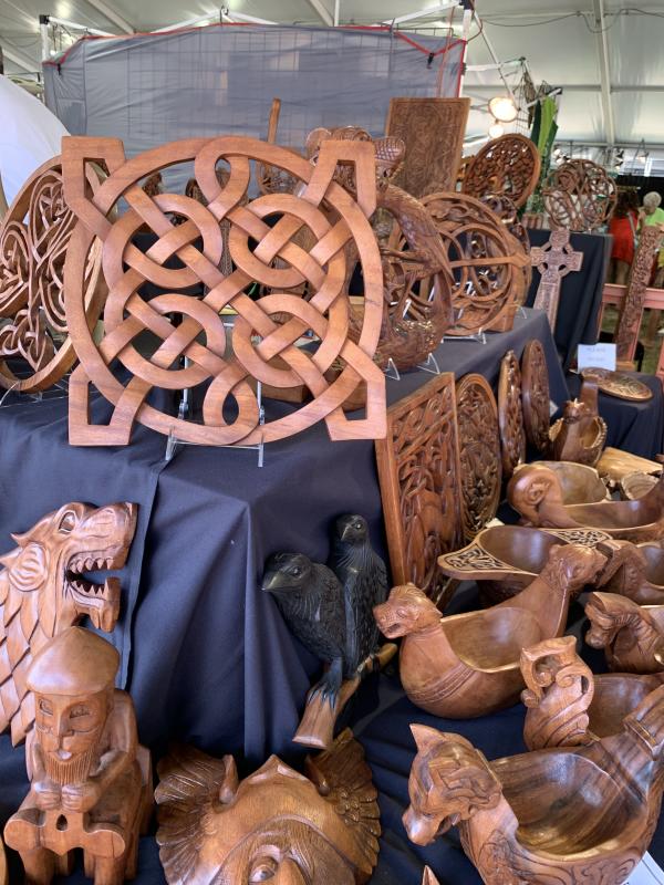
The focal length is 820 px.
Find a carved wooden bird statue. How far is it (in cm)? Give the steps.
Position in the image: (359, 585)
Edge pixels: (352, 513), (362, 663)
Apparent size = sqrt((362 - 352)^2 + (663 - 513)^2) = 150 px
Physical size ≈ 18.8 cm
Depth = focal length * physical size / apparent size = 820 * 18.8 / 150 = 102.8 cm
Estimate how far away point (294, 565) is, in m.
0.91
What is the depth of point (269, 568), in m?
0.92
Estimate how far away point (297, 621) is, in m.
0.95
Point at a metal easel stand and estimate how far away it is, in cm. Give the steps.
Position in the image: (185, 410)
Edge pixels: (168, 435), (265, 422)
Apparent size = sqrt((265 - 168)^2 + (435 - 422)^2) = 98 px
Physical size ≈ 11.2 cm
Depth = focal length * physical size / apparent size = 820 * 11.2 / 98 = 93.7 cm
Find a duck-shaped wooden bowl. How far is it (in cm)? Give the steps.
Position in the image: (480, 637)
Edge pixels: (403, 682), (604, 562)
Apparent size = sqrt((604 - 403)^2 + (682 - 562)^2) = 234 px
Physical size ≈ 28.8 cm
Depth = focal length * physical size / apparent size = 820 * 28.8 / 234 = 100.9 cm
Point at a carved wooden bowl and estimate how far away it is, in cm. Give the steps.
Position in the image: (509, 559)
Edge pixels: (447, 574), (607, 534)
Apparent size = sqrt((607 - 447)^2 + (574 - 534)^2) = 165 px
Physical size ≈ 24.2 cm
Depth = focal length * physical size / apparent size = 820 * 24.2 / 165 = 120.3 cm
